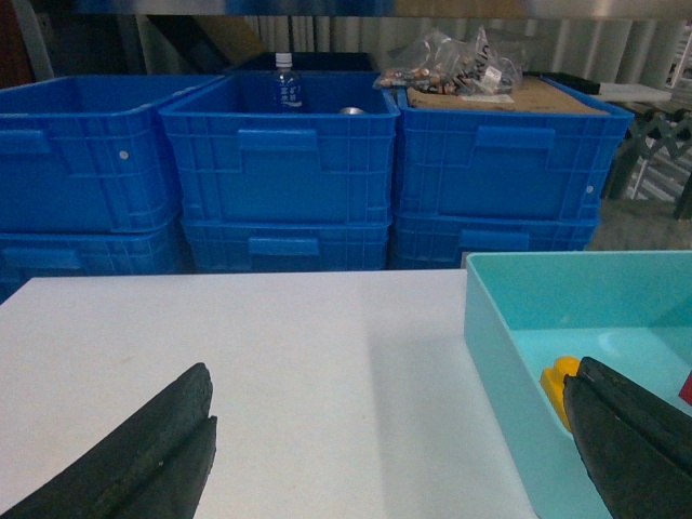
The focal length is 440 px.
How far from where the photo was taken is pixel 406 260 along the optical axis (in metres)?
0.712

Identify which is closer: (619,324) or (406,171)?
(619,324)

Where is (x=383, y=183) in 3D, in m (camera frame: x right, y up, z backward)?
(0.036, 0.121, -0.612)

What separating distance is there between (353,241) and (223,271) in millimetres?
209

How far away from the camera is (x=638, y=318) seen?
0.502m

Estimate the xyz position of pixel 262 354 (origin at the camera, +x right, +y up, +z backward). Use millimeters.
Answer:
(-102, -90, -470)

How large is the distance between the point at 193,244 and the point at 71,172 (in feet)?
0.584

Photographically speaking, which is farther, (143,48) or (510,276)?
(143,48)

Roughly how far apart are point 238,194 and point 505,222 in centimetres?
39.4

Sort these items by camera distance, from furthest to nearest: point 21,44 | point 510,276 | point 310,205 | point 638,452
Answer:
point 21,44
point 310,205
point 510,276
point 638,452

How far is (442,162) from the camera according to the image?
2.054 feet

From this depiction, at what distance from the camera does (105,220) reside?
1.929 feet

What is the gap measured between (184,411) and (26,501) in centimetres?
2.6

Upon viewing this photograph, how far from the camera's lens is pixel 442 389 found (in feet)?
1.394

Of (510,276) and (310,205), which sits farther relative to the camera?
(310,205)

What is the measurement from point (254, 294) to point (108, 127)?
10.49 inches

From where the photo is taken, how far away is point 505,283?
47.3 centimetres

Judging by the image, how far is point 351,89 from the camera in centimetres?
90.6

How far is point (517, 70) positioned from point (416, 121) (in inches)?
14.33

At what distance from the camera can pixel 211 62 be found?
4.206 feet

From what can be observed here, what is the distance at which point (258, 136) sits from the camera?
1.817 ft

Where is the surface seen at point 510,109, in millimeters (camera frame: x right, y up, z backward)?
(241, 253, -687)

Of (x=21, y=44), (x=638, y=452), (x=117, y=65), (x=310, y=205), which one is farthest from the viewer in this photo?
(x=117, y=65)
